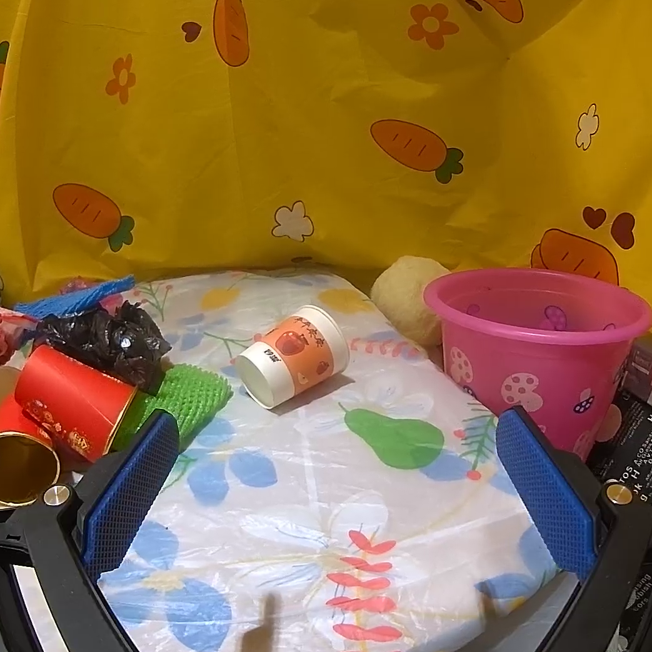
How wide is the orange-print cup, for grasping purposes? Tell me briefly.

My estimate is 2.4 inches.

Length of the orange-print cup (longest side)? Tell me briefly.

About 3.8 inches.

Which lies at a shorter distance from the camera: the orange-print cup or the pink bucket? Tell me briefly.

I'd say the pink bucket.

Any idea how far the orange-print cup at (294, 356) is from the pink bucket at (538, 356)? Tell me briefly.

Best guess: 7.6 inches.

